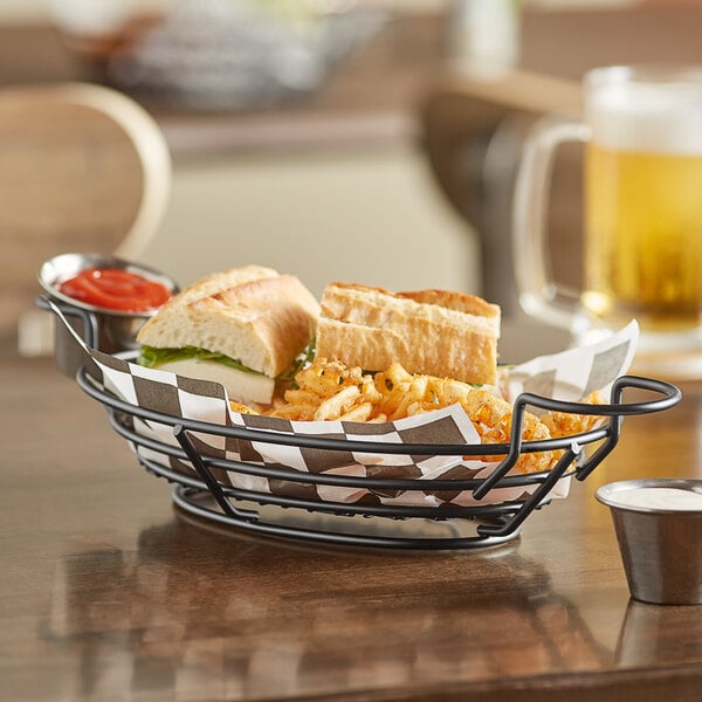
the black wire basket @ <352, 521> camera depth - 948 millimeters
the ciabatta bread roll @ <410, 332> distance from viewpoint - 950 millimeters
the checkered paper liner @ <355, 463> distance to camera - 878 millimeters
